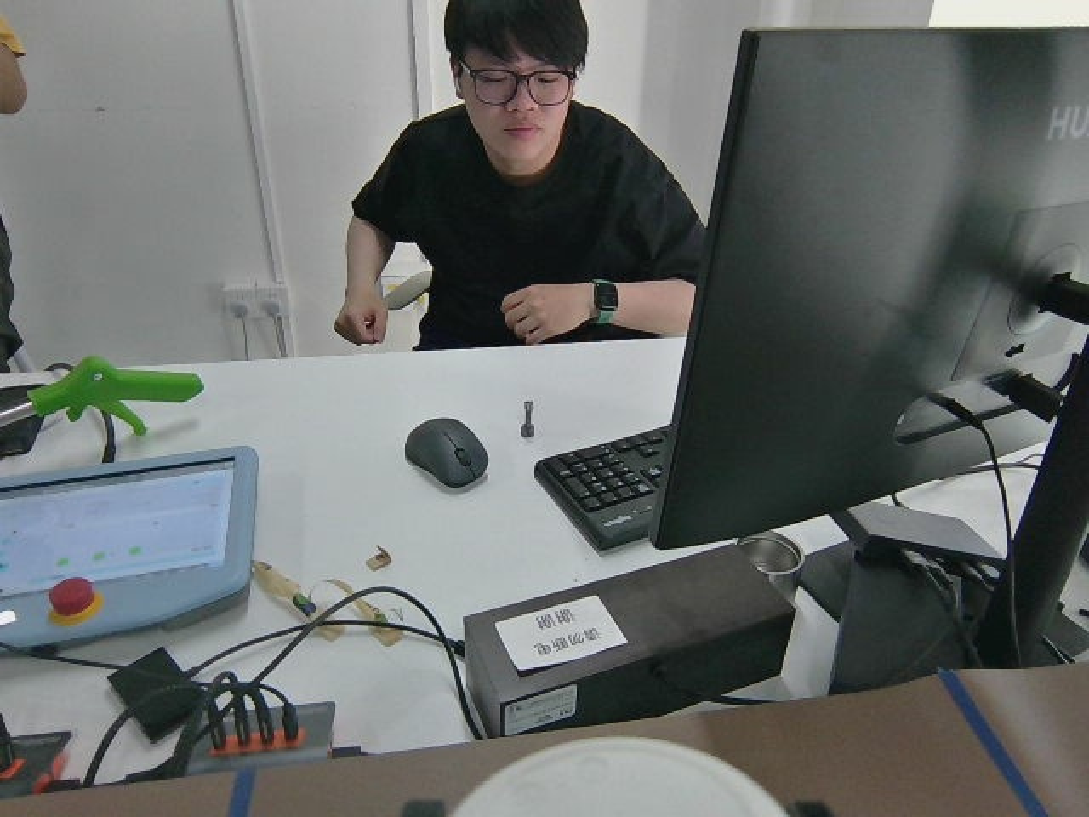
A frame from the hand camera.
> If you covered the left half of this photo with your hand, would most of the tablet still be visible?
No
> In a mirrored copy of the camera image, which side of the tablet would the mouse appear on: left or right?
Left
